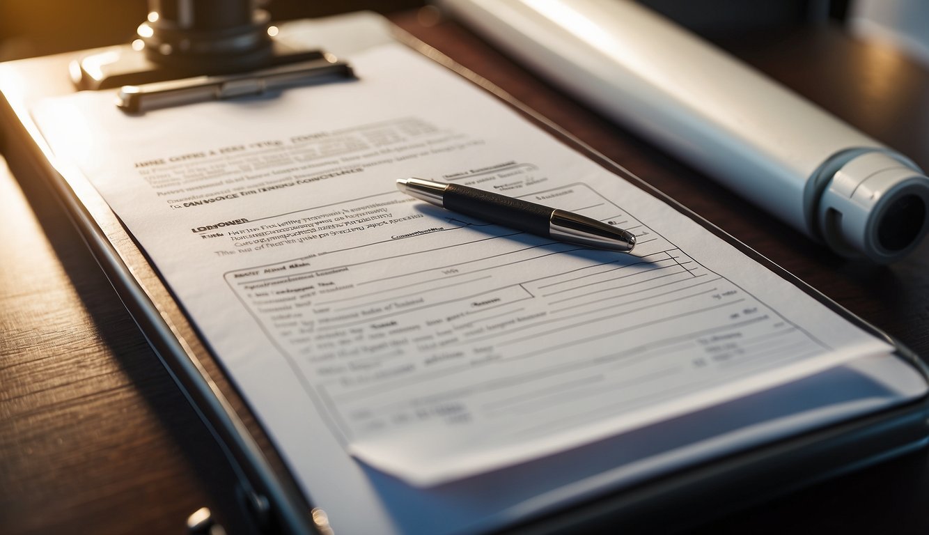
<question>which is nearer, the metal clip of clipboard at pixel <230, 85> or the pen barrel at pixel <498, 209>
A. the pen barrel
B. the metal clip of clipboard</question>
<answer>A. the pen barrel</answer>
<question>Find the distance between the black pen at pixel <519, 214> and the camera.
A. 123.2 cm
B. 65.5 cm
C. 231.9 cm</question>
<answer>B. 65.5 cm</answer>
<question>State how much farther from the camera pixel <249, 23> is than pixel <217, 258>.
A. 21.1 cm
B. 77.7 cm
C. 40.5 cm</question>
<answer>A. 21.1 cm</answer>
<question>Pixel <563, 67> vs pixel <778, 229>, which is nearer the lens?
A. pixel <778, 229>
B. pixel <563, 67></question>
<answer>A. pixel <778, 229></answer>
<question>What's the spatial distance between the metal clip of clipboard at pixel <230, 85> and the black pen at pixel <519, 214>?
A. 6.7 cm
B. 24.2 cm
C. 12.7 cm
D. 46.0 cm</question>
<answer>B. 24.2 cm</answer>
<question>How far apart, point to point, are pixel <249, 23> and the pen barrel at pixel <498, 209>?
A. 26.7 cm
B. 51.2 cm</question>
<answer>A. 26.7 cm</answer>
